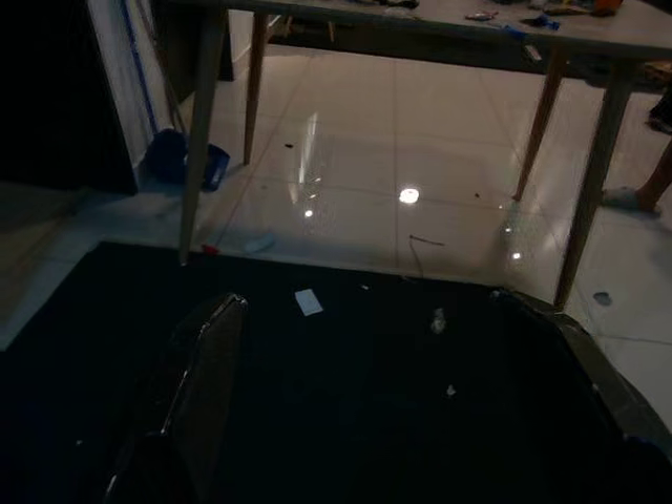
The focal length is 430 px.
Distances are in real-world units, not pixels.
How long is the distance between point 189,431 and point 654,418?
7.7 cm

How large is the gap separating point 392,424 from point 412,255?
56.0 cm

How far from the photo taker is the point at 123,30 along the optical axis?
1288 millimetres

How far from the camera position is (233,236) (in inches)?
52.17

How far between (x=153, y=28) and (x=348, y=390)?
1.386m

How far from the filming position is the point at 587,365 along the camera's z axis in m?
0.075

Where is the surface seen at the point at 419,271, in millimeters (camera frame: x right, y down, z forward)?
(229, 63, 1278)

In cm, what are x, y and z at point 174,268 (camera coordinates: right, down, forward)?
(-46.9, 5.1, 120.6)

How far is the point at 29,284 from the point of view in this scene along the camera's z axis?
44.42 inches

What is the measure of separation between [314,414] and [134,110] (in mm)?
1107

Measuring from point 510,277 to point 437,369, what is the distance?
44.2 cm

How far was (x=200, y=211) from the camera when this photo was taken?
55.35 inches

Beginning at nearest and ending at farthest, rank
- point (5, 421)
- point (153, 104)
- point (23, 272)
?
point (5, 421) → point (23, 272) → point (153, 104)

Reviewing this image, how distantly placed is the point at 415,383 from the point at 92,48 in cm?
122.6

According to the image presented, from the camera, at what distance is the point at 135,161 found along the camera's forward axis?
1.420 metres

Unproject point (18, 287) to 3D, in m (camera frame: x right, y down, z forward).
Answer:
(-0.849, 0.098, 1.120)

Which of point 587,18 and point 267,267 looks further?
point 267,267

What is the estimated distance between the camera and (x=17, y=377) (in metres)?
0.930

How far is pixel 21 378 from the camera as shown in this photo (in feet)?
3.047

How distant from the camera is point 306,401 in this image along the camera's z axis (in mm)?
933

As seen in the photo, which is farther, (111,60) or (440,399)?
(111,60)

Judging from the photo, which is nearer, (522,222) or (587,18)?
(587,18)

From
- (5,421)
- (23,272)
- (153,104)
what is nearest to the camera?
(5,421)
